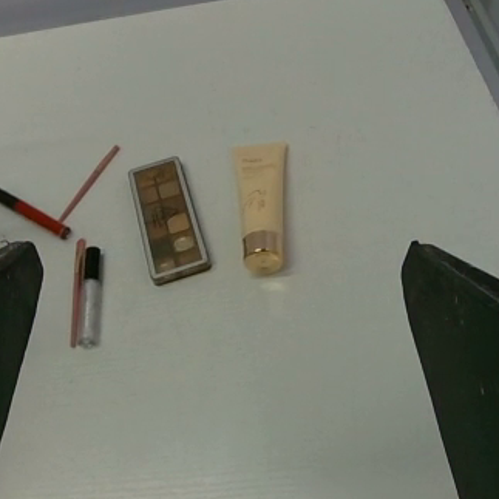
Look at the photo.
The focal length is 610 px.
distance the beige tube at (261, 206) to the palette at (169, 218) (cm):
8.9
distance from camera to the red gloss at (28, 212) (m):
0.579
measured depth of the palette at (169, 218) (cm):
55.0
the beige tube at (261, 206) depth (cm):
51.7
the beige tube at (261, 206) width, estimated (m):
0.036
